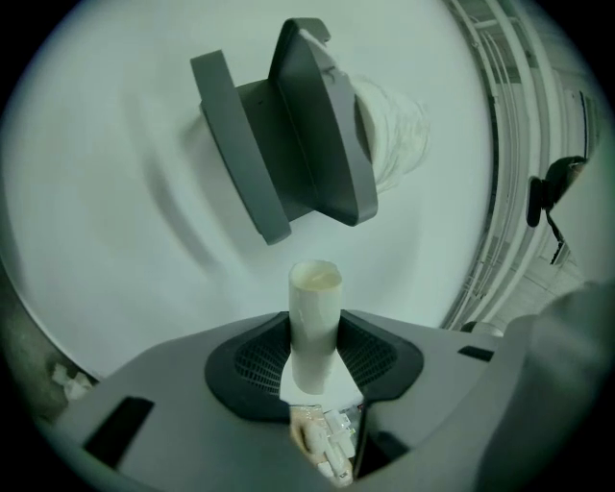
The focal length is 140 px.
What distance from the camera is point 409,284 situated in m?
0.382

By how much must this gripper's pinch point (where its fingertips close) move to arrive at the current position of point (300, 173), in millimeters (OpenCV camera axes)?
(-17, -134, 44)

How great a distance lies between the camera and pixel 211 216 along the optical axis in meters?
0.141

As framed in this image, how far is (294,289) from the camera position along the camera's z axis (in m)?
0.076

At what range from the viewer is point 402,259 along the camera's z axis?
12.21 inches

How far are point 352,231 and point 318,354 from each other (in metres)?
0.178

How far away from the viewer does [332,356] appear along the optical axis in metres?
0.086

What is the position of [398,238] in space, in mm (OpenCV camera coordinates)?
(187, -12, 275)

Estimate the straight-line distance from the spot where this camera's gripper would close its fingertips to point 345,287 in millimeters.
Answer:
167

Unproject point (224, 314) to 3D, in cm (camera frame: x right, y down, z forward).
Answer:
(-12.7, 10.6, 19.0)

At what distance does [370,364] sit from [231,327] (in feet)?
0.243

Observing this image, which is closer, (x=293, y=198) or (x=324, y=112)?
(x=324, y=112)

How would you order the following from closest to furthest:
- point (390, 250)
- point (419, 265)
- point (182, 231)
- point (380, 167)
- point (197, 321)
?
1. point (380, 167)
2. point (182, 231)
3. point (197, 321)
4. point (390, 250)
5. point (419, 265)

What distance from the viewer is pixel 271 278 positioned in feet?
0.650

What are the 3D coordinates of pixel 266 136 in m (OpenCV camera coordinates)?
(-0.043, -0.113, 0.128)

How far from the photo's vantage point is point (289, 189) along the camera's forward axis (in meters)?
0.159

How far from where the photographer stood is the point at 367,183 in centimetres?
8.9

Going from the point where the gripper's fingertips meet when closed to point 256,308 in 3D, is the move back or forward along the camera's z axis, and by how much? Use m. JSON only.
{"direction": "forward", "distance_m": 0.097}

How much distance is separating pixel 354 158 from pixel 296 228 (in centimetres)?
11.8

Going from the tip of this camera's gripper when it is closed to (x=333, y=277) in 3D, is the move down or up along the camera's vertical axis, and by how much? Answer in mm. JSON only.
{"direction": "up", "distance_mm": 34}

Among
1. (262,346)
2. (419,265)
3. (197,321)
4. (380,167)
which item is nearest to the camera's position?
(262,346)

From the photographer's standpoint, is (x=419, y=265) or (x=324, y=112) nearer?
(x=324, y=112)

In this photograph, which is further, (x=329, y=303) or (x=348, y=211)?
(x=348, y=211)

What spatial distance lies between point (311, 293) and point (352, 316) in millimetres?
31

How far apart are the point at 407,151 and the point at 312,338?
0.157 m

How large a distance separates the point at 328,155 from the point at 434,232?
1.390 ft

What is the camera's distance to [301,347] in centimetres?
8.2
